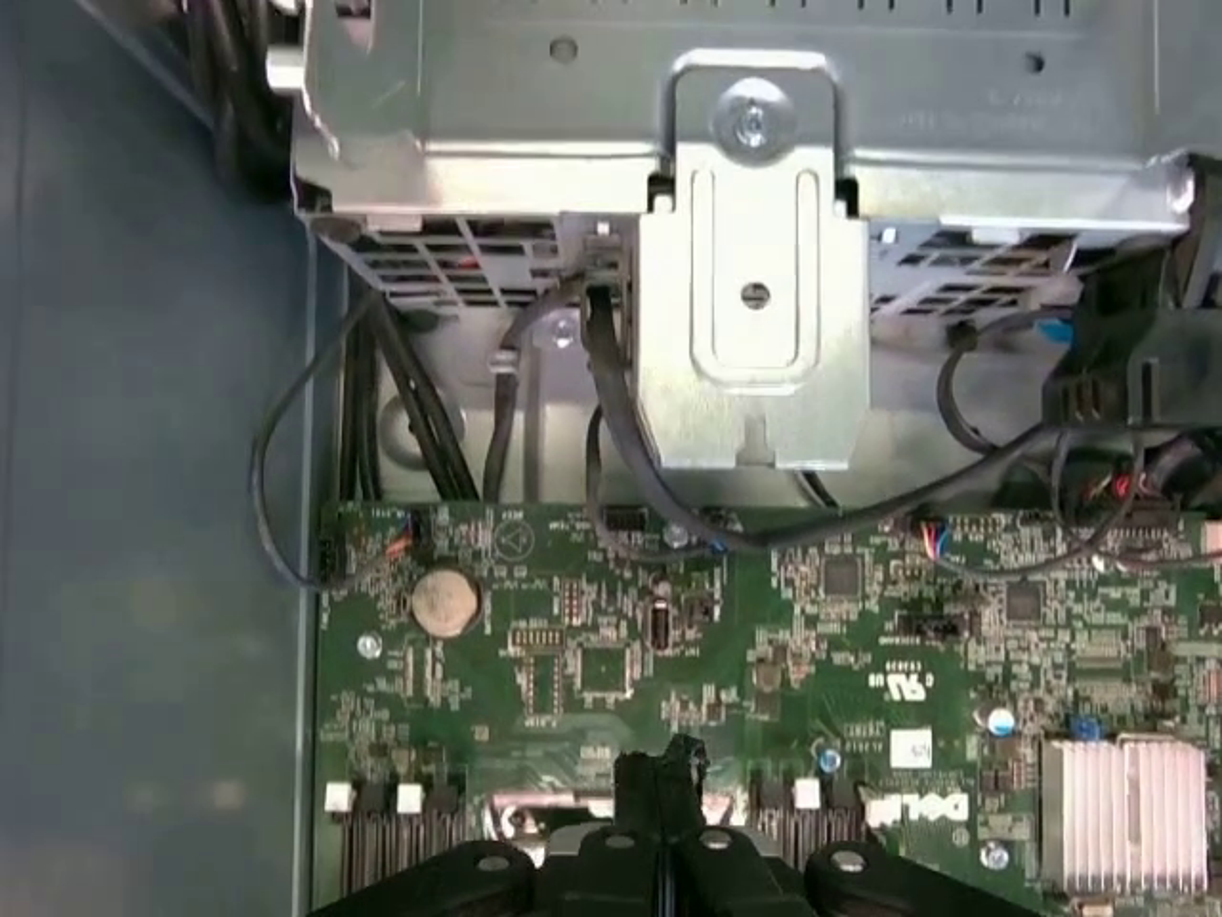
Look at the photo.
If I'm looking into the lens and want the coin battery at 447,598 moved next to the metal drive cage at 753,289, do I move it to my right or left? Left
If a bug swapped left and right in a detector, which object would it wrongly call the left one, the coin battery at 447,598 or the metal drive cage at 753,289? The metal drive cage
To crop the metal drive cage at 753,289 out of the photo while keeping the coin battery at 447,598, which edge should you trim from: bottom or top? Top
